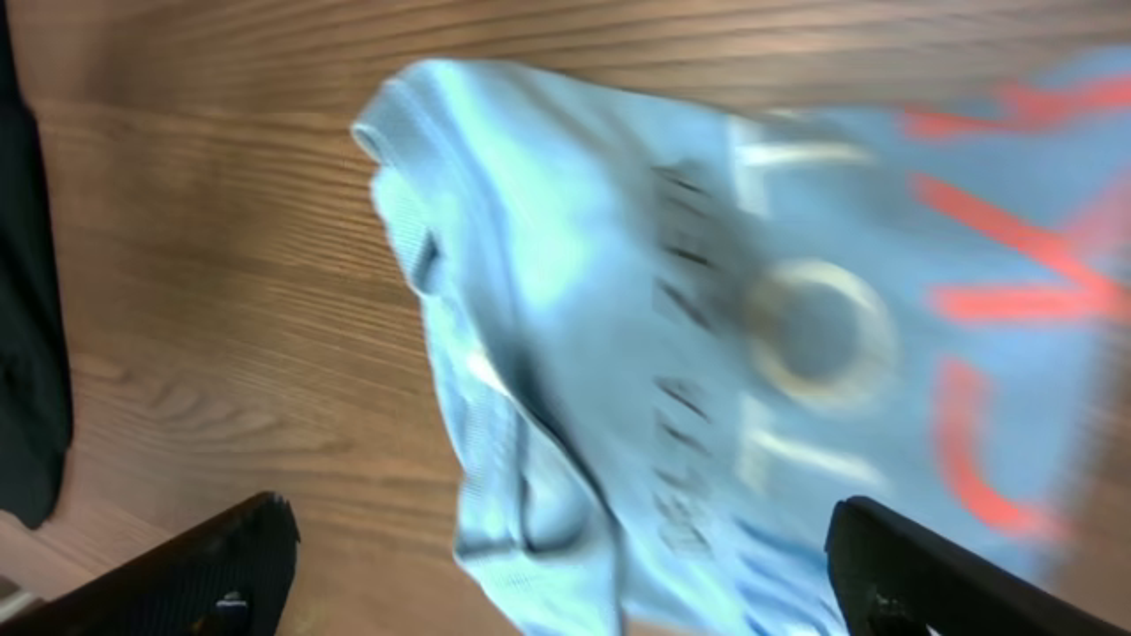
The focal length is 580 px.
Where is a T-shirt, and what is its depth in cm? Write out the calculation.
Location: (771, 308)
Edge pixels: (430, 351), (1105, 339)
Apparent size = sqrt((1105 - 430)^2 + (351 - 339)^2) = 675 px
Physical size ≈ 23.8 cm
Depth = focal length * physical size / apparent size = 580 * 23.8 / 675 = 20.5 cm
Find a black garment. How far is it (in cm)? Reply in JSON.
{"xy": [32, 347], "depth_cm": 38.4}
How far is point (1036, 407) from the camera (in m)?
0.180
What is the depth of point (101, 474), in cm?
41.2
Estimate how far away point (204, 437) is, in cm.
35.3
